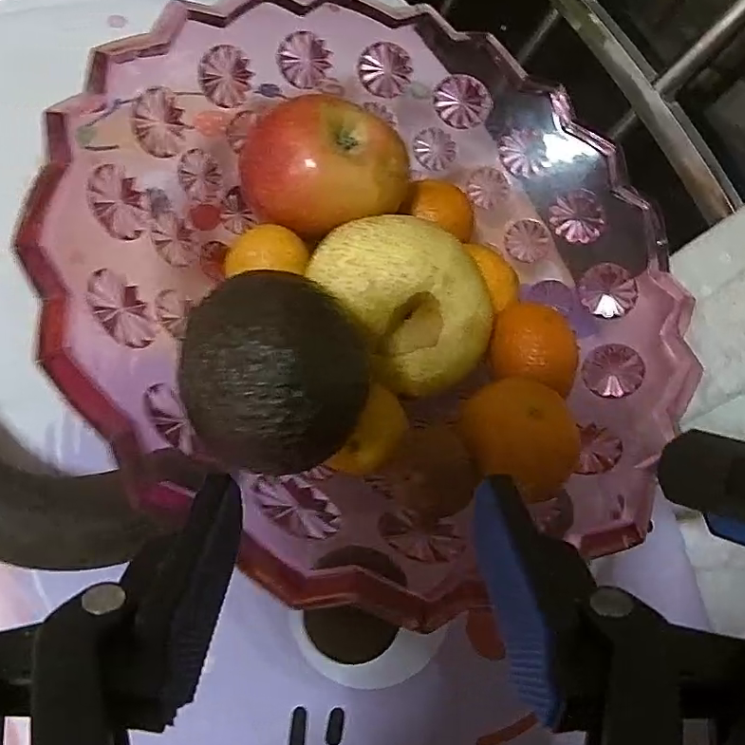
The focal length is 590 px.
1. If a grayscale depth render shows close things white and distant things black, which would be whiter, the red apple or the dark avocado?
The dark avocado
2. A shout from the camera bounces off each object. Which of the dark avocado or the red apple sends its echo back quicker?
The dark avocado
